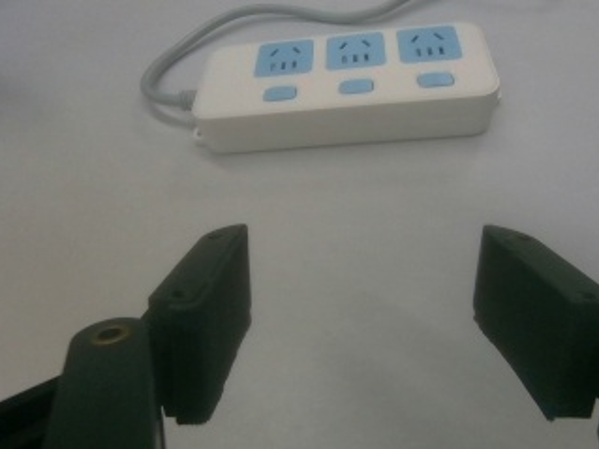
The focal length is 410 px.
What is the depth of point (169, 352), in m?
0.068
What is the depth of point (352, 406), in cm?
15.6
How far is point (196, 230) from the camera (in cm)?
21.5
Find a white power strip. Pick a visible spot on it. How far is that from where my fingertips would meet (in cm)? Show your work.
Where the fingertips would meet: pixel (360, 249), depth ≈ 11.2 cm
White power strip: pixel (397, 83), depth ≈ 21.8 cm
Forward = object depth - fingertip depth = 21.8 - 11.2 = 10.6 cm
Right of the fingertips ≈ 2.8 cm
Down from the fingertips ≈ -8.2 cm
Total distance = sqrt(forward^2 + right^2 + down^2) = sqrt(10.6^2 + 2.8^2 + (-8.2)^2) = 13.7 cm
